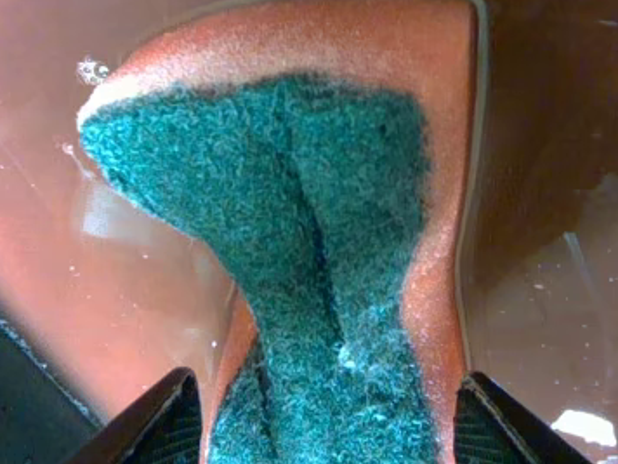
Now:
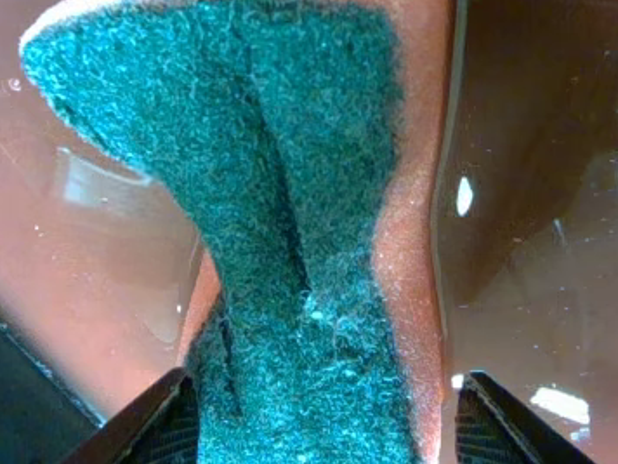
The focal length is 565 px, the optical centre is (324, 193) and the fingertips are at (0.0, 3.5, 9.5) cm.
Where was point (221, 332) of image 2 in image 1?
[257, 378]
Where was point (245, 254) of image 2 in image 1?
[285, 313]
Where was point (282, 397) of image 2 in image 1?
[317, 442]
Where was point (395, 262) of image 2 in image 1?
[422, 311]
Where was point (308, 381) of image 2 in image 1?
[341, 426]
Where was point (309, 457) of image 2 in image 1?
out of view
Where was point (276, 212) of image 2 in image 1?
[313, 273]
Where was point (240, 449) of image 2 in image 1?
out of view
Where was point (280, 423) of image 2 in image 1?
out of view
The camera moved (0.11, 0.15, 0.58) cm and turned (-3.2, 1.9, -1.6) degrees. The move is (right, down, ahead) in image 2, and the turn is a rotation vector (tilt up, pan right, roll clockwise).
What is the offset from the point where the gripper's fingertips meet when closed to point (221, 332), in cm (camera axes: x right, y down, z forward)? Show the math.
Same point in image 1: (257, 378)
Lens distortion: small
Without the rotation = (257, 378) rotated by (3.2, -1.9, 1.6) degrees = (235, 342)
Parallax in x = 235 - 221 = 14 px
Pixels from centre = 235 - 324 = -89 px
Depth = (focal length * move right - pixels from centre * move ahead) / parallax = (565 * 0.11 - (-89) * 0.58) / 14 = (62.15 - (-51.62)) / 14 = 113.77 / 14 = 8.1 cm
Right of the camera = (x - centre x) * depth / focal length = (221 - 324) * 8.1 / 565 = -1.5 cm
Down from the camera = (y - centre y) * depth / focal length = (332 - 193) * 8.1 / 565 = 2.0 cm
From the fingertips = (right, down, depth) - fingertips = (-1.5, 2.0, 8.1) - (0.0, 3.5, 9.5) = (-1.5, -1.5, -1.4) cm
Would the fingertips close on that exact spot? no
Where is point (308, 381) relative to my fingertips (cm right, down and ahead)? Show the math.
Same point in image 1: (341, 426)
Lens distortion: small
Without the rotation = (341, 426) rotated by (3.2, -1.9, 1.6) degrees = (316, 390)
Parallax in y = 390 - 381 = 9 px, too small to triangulate
Depth by eye: about 8.9 cm
Right of the camera = (x - centre x) * depth / focal length = (308 - 324) * 8.9 / 565 = -0.3 cm
Down from the camera = (y - centre y) * depth / focal length = (381 - 193) * 8.9 / 565 = 3.0 cm
From the fingertips = (right, down, depth) - fingertips = (-0.3, 3.0, 8.9) - (0.0, 3.5, 9.5) = (-0.3, -0.5, -0.6) cm
Would the fingertips close on that exact spot? yes
